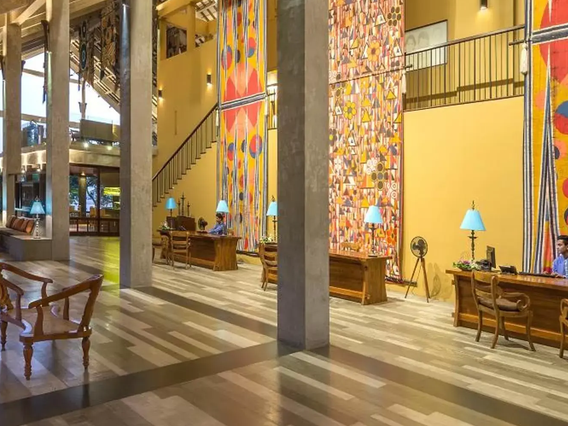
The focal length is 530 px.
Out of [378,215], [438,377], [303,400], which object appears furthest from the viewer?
[378,215]

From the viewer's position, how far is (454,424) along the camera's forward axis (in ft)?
12.7

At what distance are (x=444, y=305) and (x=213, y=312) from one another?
3396 millimetres

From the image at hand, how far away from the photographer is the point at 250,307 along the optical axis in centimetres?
706

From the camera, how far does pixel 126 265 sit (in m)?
7.81

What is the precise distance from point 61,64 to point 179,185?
189 inches

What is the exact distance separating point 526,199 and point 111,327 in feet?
17.5

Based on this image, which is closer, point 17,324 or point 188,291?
point 17,324

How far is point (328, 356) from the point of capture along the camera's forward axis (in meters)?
5.18

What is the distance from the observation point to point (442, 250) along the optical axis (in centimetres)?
873

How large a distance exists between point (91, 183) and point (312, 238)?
17.6 meters

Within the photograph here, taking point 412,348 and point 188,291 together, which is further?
point 188,291

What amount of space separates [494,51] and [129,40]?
6.07 m

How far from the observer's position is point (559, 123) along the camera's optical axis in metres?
7.27

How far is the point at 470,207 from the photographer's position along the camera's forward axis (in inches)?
328

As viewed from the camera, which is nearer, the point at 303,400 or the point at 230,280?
the point at 303,400

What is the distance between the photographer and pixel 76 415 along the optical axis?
3.33 meters

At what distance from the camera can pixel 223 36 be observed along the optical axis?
1161 cm

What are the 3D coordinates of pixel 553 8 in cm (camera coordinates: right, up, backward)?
(315, 254, -727)

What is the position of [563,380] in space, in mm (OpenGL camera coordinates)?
(2135, -1315, -5116)

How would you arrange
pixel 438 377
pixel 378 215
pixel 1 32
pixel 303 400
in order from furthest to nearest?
pixel 1 32 > pixel 378 215 > pixel 438 377 > pixel 303 400

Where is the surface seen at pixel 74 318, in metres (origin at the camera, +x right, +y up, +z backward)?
(-2.26, -1.14, -5.46)

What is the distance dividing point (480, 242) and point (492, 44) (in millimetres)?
3567
